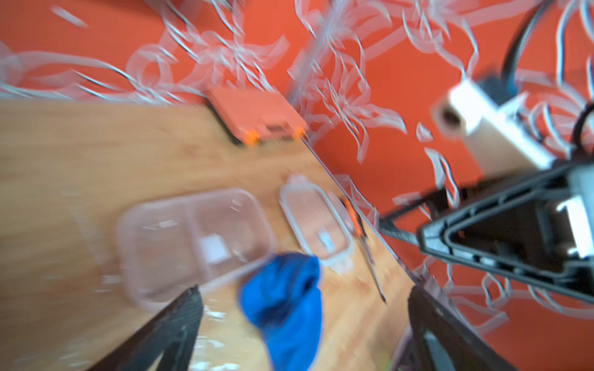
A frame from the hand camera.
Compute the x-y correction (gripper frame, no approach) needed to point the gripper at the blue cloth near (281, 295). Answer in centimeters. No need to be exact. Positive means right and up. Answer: [-3, -22]
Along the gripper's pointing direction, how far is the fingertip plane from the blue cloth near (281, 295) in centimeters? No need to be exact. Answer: 16
